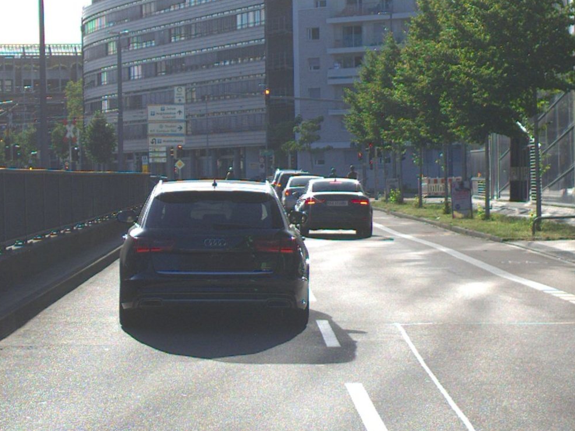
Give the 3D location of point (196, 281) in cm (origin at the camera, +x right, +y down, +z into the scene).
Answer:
(-82, 60, 1807)

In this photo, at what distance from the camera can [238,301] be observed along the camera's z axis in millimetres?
17992

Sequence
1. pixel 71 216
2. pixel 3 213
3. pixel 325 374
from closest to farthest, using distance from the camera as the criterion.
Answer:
pixel 325 374
pixel 3 213
pixel 71 216

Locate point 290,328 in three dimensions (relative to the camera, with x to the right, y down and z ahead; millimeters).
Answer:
(31, 1047, 18651)

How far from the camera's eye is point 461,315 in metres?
20.3

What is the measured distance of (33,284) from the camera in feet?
73.7

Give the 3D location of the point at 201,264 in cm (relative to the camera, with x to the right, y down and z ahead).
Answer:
(-77, 44, 1788)

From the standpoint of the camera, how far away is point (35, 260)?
24.3 m

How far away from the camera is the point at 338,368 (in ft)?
49.7

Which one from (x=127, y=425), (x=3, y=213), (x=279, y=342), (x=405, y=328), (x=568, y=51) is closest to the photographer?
(x=127, y=425)

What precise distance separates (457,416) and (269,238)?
19.8ft

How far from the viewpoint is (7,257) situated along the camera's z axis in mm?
21539

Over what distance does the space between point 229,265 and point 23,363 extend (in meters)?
3.29

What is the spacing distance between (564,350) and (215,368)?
3.28 meters

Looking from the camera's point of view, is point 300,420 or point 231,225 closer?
point 300,420

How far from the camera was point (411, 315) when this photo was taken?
20727 millimetres

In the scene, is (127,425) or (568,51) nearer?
(127,425)

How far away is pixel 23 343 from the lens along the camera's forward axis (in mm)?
17032

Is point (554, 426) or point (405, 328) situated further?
point (405, 328)

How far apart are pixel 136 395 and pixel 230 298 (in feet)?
16.2

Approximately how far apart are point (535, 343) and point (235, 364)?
126 inches

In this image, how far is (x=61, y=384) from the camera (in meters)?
13.9

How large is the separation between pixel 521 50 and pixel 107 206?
12108 millimetres
